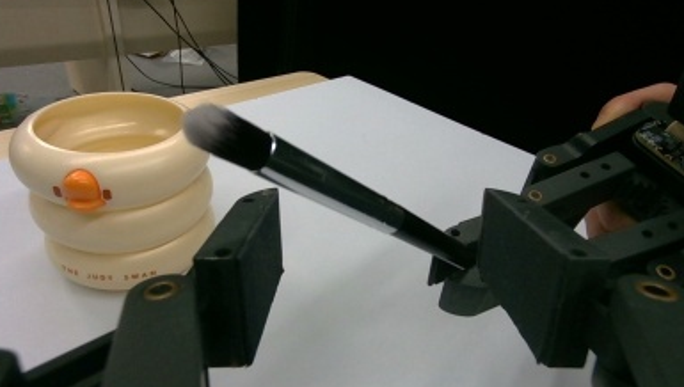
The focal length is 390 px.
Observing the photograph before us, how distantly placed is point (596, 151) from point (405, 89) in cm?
101.7

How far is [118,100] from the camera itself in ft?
0.833

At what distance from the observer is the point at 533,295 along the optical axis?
0.252 ft

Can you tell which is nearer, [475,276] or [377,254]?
[475,276]

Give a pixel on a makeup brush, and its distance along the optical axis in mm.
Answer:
[324, 185], 77 mm

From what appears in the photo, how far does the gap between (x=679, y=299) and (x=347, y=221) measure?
0.929 feet

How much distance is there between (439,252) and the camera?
0.369 feet

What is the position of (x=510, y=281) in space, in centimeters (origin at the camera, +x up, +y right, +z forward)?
(-2.0, 3.8, 8.6)

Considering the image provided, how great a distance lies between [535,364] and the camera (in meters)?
0.247

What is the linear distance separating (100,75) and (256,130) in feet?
6.185

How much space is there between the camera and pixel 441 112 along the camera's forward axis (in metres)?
1.080

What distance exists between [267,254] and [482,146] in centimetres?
45.8

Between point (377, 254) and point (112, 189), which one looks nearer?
point (112, 189)

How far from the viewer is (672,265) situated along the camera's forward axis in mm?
120

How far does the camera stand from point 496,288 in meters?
0.092

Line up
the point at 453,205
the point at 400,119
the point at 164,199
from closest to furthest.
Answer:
1. the point at 164,199
2. the point at 453,205
3. the point at 400,119

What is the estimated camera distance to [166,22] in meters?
1.489

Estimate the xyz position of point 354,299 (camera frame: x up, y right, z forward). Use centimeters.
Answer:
(-7.4, 0.9, 27.0)
